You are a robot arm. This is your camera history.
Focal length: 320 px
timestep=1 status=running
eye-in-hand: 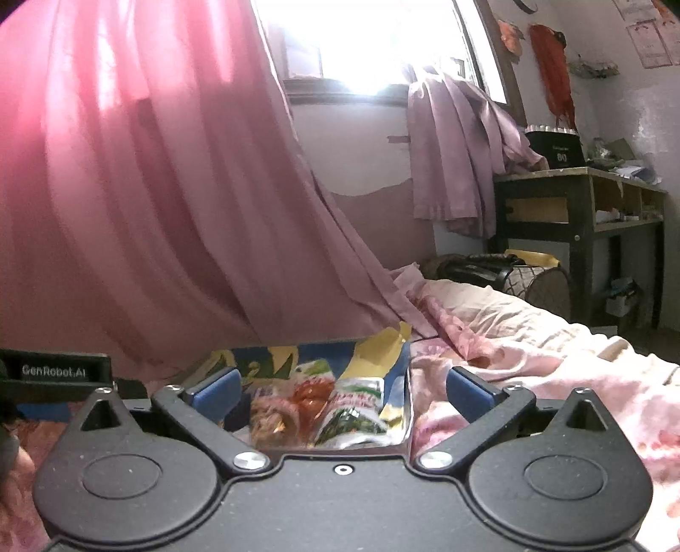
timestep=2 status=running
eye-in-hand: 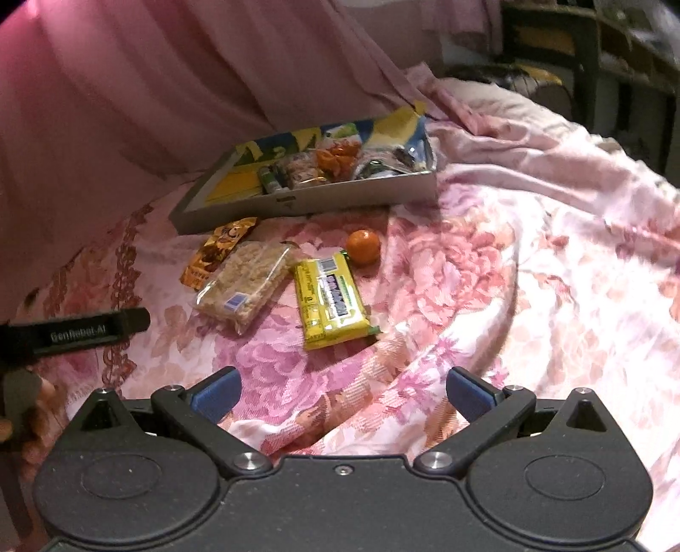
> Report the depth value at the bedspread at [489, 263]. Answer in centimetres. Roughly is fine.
~26 centimetres
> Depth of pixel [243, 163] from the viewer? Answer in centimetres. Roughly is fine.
~53 centimetres
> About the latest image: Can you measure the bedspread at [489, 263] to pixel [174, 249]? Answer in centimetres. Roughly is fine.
~36 centimetres
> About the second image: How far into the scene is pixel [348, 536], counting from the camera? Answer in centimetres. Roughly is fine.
~4 centimetres
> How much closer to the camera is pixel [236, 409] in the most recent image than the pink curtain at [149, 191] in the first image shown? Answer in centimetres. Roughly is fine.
32 centimetres
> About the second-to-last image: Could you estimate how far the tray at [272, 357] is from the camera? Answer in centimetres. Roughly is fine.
~52 centimetres
